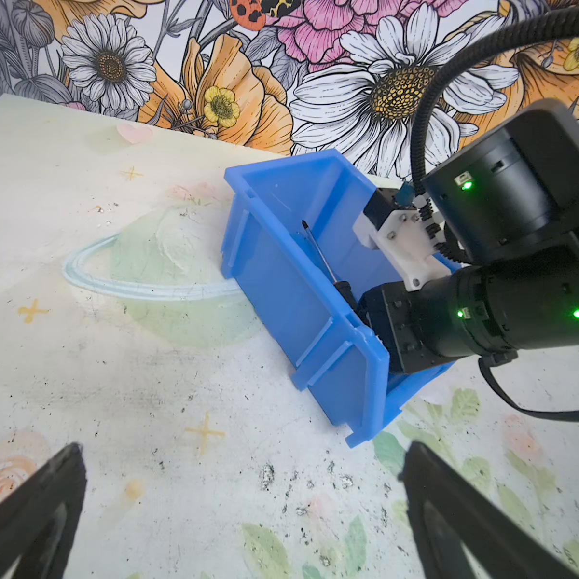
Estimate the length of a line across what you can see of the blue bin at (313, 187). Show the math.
Real size ≈ 24.8 cm
Edge pixels: (270, 161), (382, 428)
Size in pixels = sqrt((382 - 270)^2 + (428 - 161)^2) = 290 px
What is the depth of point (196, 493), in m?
0.25
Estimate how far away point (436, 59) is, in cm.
47.4
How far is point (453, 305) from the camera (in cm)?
20.9
